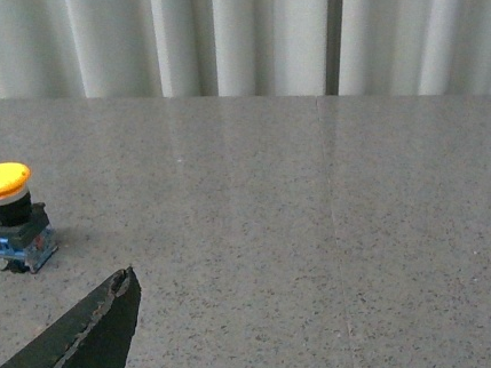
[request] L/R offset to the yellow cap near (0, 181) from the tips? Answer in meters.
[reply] Left: 0.193 meters
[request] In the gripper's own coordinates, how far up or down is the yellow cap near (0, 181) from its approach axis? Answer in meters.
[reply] Down: 0.087 meters
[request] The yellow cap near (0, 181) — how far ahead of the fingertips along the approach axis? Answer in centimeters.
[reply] 18.9 centimeters
